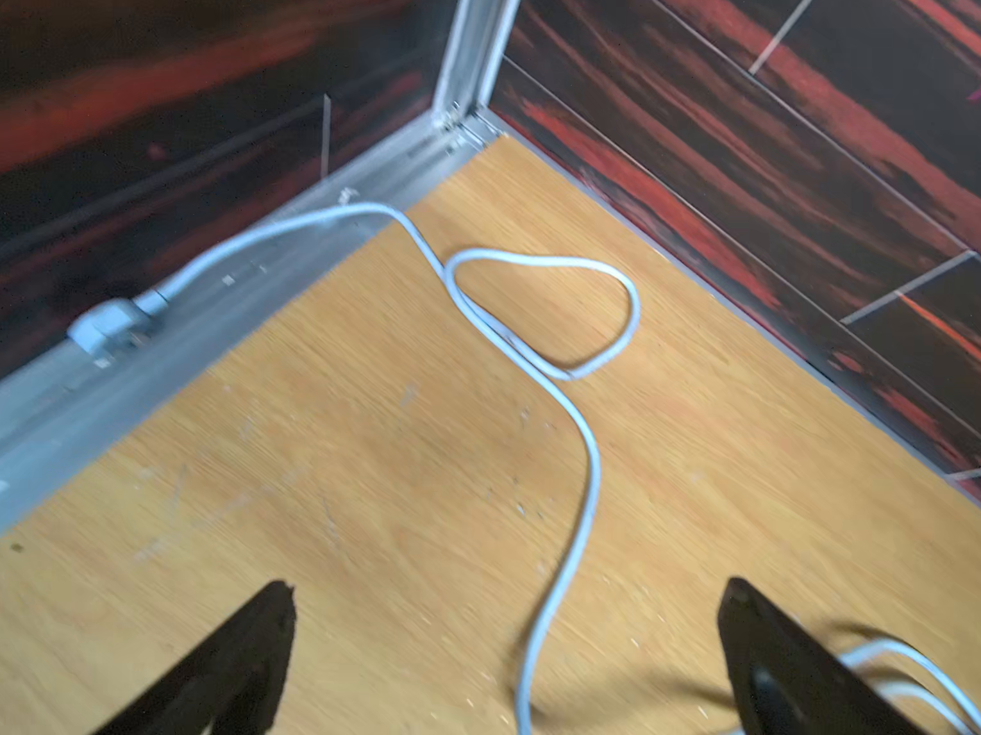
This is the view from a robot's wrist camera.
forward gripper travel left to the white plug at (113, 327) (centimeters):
17.6
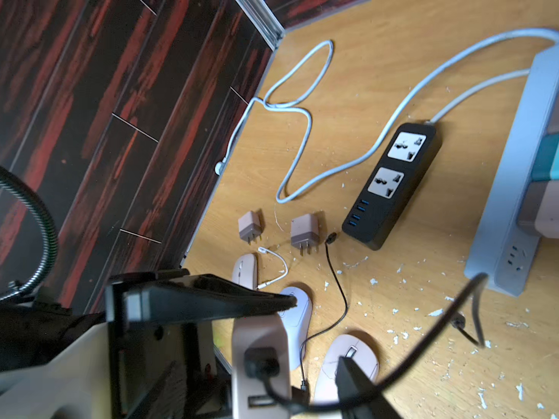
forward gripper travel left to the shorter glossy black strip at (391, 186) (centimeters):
25.2
